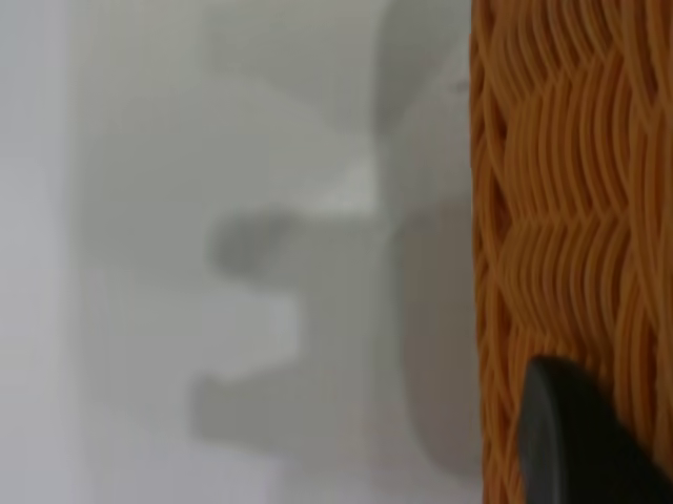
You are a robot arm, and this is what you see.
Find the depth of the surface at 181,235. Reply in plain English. Its depth is about 11.0 in.
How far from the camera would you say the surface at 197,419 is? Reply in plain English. Roughly 11.0 in.
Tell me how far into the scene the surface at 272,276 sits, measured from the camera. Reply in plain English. I'd estimate 11.1 in.
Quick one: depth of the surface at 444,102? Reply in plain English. Its depth is about 11.2 in.
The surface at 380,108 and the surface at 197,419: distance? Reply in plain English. That's roughly 6.2 in.
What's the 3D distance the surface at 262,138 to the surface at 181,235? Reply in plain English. I'd say 2.2 in.
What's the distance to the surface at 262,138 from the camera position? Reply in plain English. Looks like 11.0 in.
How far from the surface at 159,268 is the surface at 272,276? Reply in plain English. Looks like 1.9 in.
